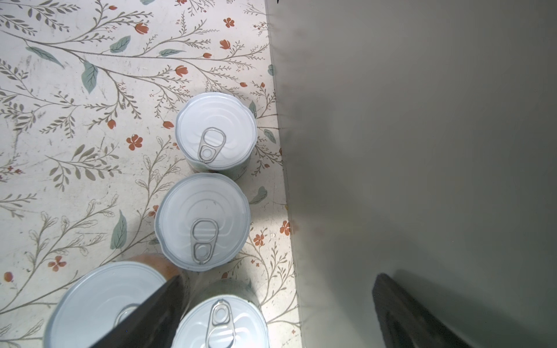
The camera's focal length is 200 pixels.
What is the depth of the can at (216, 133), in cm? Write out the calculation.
Real size ≈ 7.4 cm
Edges: (176, 124), (255, 143)
Apparent size = √((255 - 176)² + (143 - 124)²) = 81 px
Distance from the camera = focal length × real size / apparent size = 200 × 7.4 / 81 = 18.3 cm
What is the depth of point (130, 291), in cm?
13.9
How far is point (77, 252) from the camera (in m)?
0.185
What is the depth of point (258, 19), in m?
0.310
